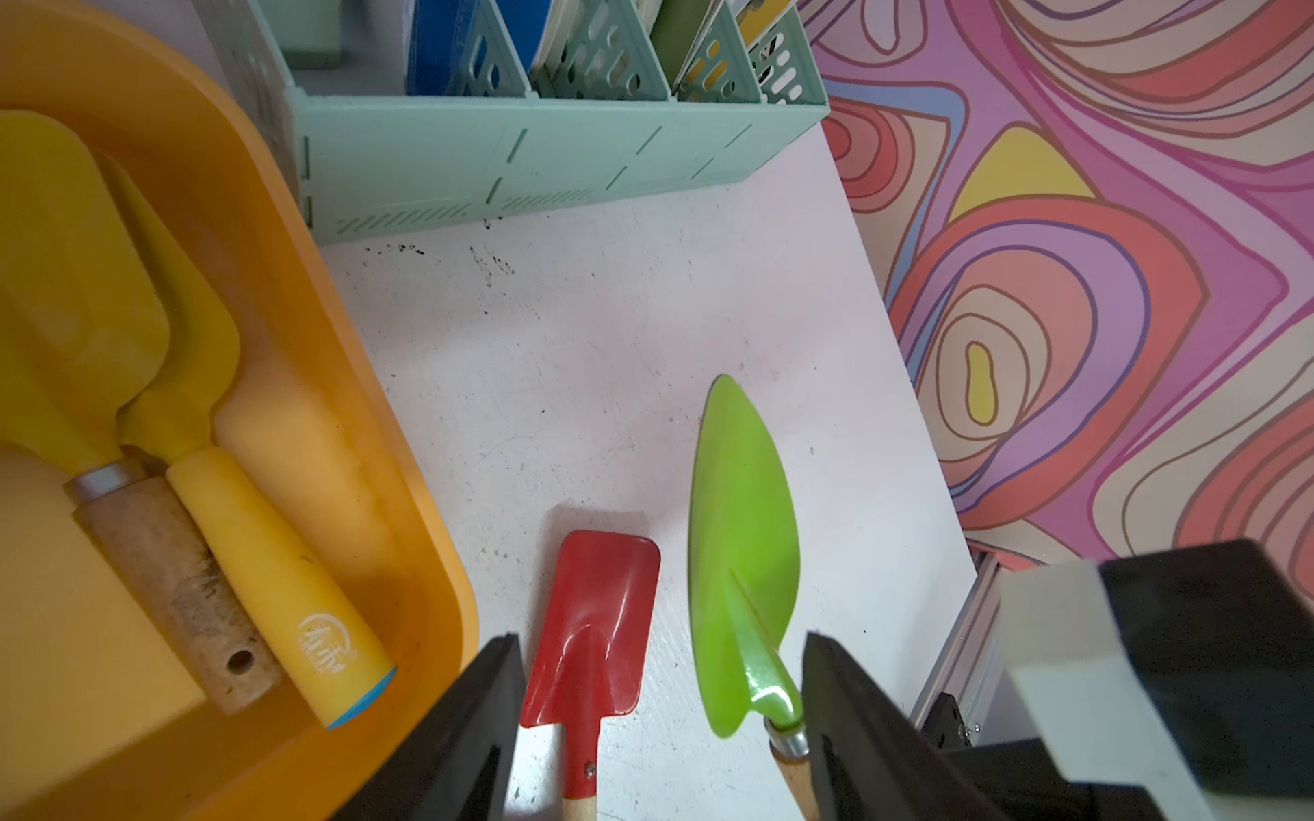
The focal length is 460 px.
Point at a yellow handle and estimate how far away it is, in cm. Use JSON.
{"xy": [321, 640], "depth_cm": 15.6}
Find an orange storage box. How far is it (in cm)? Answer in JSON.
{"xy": [116, 745], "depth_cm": 15.1}
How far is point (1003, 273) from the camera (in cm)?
48.1
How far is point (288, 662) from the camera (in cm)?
15.4
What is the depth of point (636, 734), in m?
0.266
